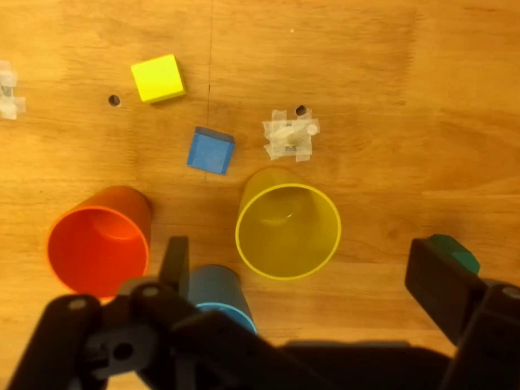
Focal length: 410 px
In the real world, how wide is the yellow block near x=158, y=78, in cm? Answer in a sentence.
The real width of the yellow block near x=158, y=78 is roughly 3.5 cm.
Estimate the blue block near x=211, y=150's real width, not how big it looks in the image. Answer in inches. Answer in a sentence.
The physical width of the blue block near x=211, y=150 comes out to 1.4 in.
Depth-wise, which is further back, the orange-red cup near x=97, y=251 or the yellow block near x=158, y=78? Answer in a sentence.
Seen from the camera, of the orange-red cup near x=97, y=251 and the yellow block near x=158, y=78 the further one is the orange-red cup.
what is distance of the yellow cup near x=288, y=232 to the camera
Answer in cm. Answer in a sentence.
The depth of the yellow cup near x=288, y=232 is 37.1 cm.
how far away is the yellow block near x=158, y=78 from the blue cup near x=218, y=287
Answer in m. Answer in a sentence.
The straight-line distance between the blue cup near x=218, y=287 and the yellow block near x=158, y=78 is 0.180 m.
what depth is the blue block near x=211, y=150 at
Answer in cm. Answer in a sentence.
In this image, the depth of the blue block near x=211, y=150 is roughly 33.7 cm.
